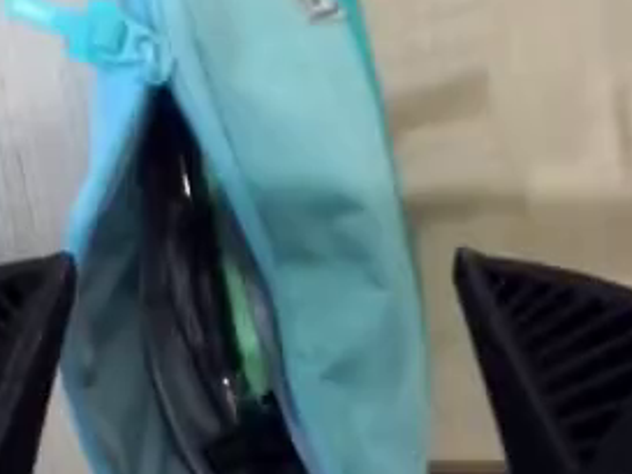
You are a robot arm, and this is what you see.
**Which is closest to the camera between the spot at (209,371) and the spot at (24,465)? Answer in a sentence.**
The spot at (24,465) is closer.

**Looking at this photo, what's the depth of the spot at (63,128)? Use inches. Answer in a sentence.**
I'd estimate 12 in.

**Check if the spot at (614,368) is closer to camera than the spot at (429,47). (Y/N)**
Y

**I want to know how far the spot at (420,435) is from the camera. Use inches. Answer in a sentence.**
I'd estimate 10 in.

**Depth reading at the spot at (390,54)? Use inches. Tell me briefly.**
Roughly 12 in from the viewpoint.

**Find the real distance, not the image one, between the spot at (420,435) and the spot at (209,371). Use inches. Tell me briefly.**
Around 3 in, point to point.

